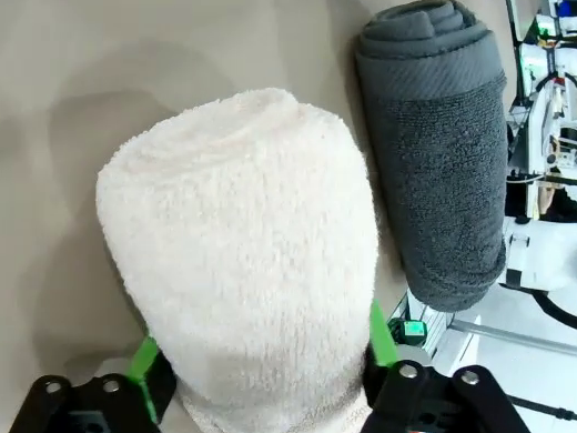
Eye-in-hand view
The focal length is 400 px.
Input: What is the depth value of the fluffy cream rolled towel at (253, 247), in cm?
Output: 9.3
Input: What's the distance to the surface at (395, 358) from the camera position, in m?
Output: 0.110
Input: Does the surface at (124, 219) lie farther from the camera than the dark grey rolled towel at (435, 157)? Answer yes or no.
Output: No
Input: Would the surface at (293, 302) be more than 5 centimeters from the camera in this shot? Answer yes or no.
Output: Yes
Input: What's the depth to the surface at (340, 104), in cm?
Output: 20.7
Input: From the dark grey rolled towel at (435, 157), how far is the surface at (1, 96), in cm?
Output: 18.9
